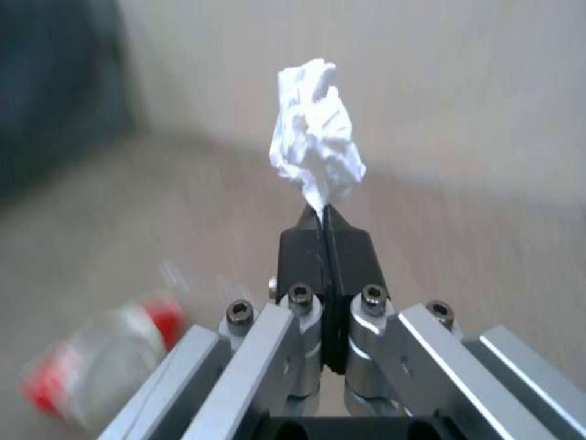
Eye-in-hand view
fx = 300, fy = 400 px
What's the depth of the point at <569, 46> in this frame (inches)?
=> approx. 17.0 inches
